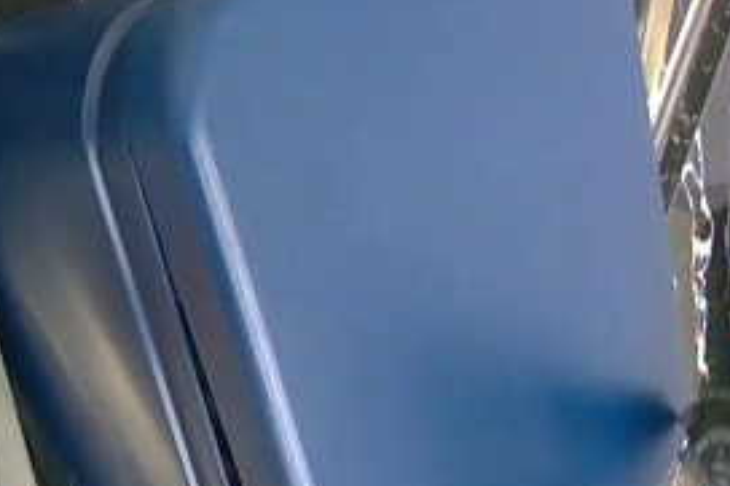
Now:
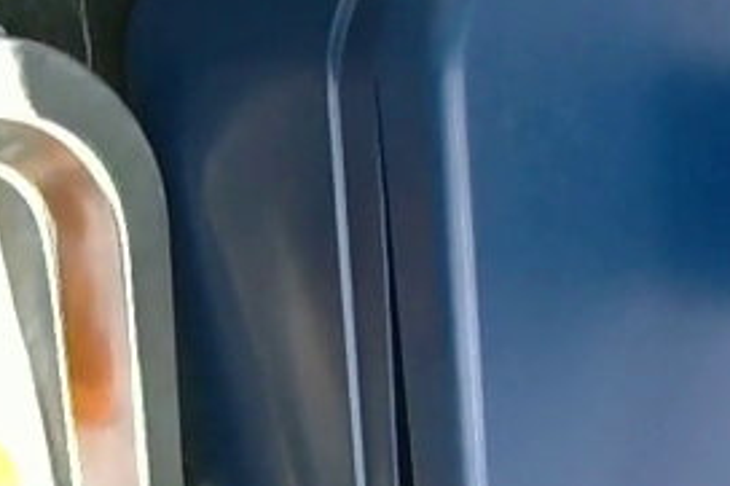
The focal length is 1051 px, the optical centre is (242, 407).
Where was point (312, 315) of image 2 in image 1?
[127, 379]
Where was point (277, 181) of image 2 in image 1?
[69, 259]
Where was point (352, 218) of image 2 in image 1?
[140, 286]
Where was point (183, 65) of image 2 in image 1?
out of view
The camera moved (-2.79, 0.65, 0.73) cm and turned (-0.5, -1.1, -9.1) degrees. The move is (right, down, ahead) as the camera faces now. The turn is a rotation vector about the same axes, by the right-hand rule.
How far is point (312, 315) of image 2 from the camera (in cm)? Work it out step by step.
In image 1: (127, 379)
Lens distortion: small
With the camera's turn undone = (127, 379) rotated by (0.5, 1.1, 9.1) degrees = (154, 354)
Parallax in x = 154 - 312 = -158 px
Pixels from centre = 154 - 242 = -88 px
Depth = (focal length * move right - pixels from centre * move ahead) / parallax = (1051 * (-2.79) - (-88) * 0.73) / (-158) = (-2932.29 - (-64.24)) / (-158) = -2868.05 / (-158) = 18.2 cm
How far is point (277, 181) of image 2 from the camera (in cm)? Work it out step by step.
In image 1: (69, 259)
Lens distortion: small
With the camera's turn undone = (69, 259) rotated by (0.5, 1.1, 9.1) degrees = (116, 226)
Parallax in x = 116 - 277 = -161 px
Pixels from centre = 116 - 242 = -126 px
Depth = (focal length * move right - pixels from centre * move ahead) / parallax = (1051 * (-2.79) - (-126) * 0.73) / (-161) = (-2932.29 - (-91.98)) / (-161) = -2840.31 / (-161) = 17.6 cm
